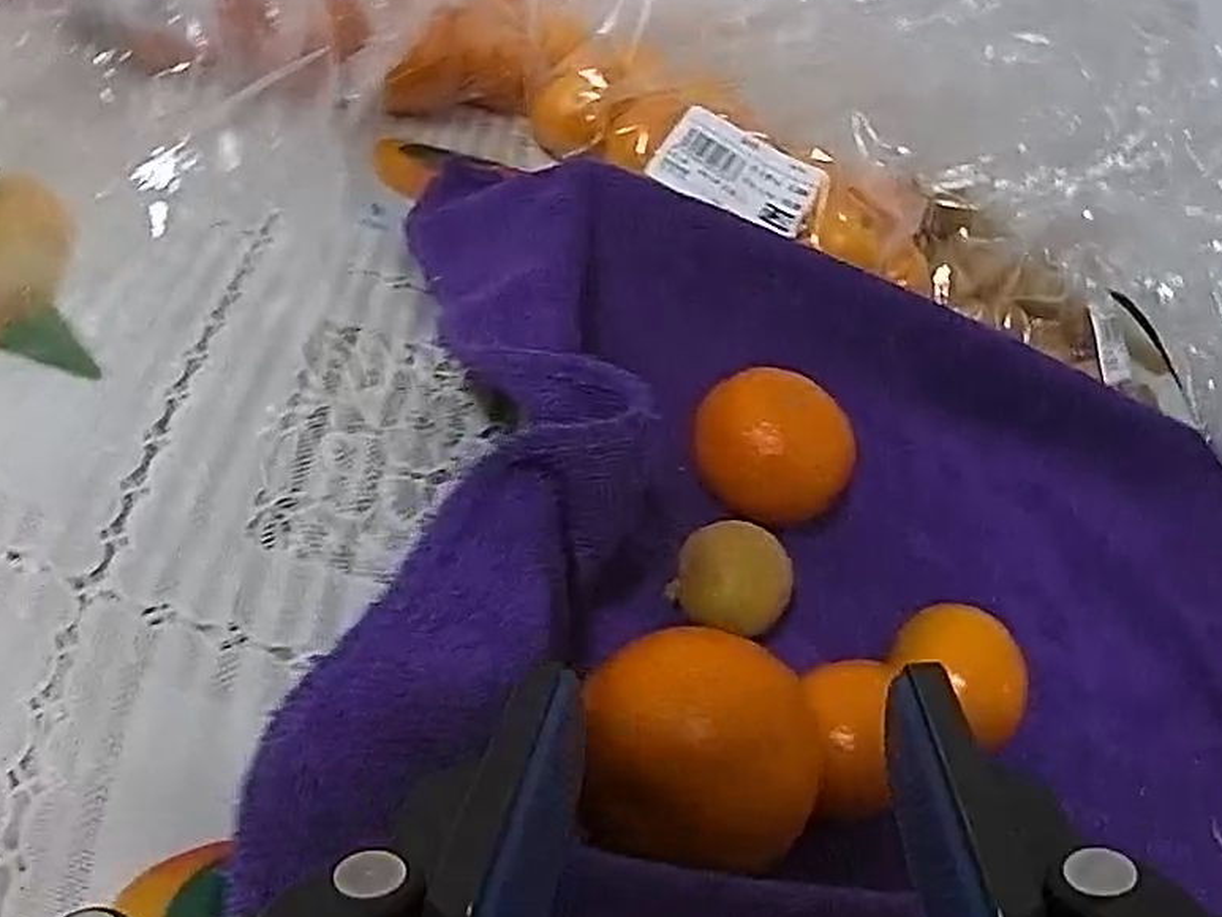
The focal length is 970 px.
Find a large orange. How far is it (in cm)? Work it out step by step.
Position in the image: (773, 446)
Edges: (713, 386), (830, 504)
Span in pixels = sqrt((830 - 713)^2 + (504 - 386)^2) = 166 px
True span ≈ 4.0 cm
Distance from the camera = focal length * true span / span in pixels = 970 * 4.0 / 166 = 23.4 cm
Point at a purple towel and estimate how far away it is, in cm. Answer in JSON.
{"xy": [976, 525], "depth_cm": 29.2}
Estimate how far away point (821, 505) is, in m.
0.236
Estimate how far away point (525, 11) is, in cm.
33.9
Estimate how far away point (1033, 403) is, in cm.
33.1
